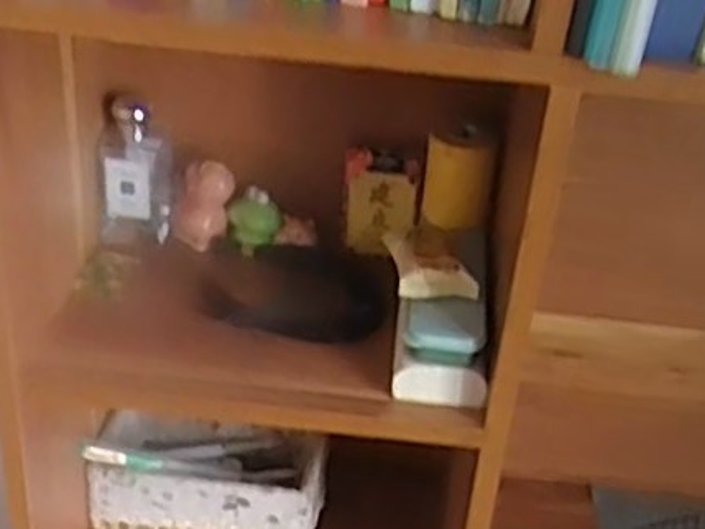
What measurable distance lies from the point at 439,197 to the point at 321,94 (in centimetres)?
12.2

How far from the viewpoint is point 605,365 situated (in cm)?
86.3

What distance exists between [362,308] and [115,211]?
20.6cm

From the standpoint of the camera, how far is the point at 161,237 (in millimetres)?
777

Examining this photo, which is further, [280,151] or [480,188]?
[280,151]

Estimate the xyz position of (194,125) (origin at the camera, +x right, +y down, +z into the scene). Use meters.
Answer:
(-0.124, -0.109, 0.788)

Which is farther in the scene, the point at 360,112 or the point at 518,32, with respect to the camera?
the point at 360,112

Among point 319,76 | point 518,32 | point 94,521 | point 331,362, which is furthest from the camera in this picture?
point 94,521

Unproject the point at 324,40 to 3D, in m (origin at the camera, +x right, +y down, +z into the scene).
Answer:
(-0.015, -0.122, 0.542)

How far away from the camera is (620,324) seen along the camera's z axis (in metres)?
0.847

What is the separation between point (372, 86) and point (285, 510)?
0.343 metres

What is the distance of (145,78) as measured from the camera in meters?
0.780

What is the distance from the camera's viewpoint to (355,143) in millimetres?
756

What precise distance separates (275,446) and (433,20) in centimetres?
48.4

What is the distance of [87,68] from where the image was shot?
2.356 feet

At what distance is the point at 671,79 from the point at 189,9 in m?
0.263

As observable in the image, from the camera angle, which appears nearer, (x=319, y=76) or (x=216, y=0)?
(x=216, y=0)

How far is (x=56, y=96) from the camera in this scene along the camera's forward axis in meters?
0.660

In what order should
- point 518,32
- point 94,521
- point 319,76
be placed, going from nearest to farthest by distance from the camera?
point 518,32
point 319,76
point 94,521

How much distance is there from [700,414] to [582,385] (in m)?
0.105

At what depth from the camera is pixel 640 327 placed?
844 millimetres

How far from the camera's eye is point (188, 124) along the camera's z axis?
0.788m

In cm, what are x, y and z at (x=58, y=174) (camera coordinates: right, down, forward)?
(-19.8, -6.0, 67.9)
